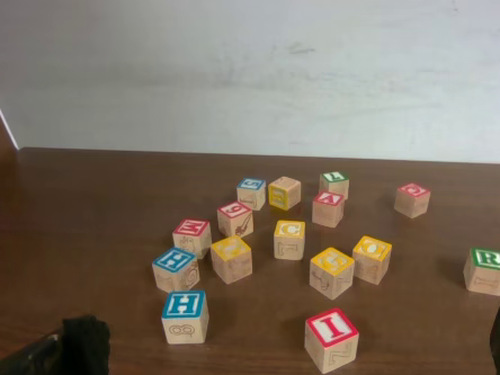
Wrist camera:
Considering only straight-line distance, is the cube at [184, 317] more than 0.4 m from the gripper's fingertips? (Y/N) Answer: N
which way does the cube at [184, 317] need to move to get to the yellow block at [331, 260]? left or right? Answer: right
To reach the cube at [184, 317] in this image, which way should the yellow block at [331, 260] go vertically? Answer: down
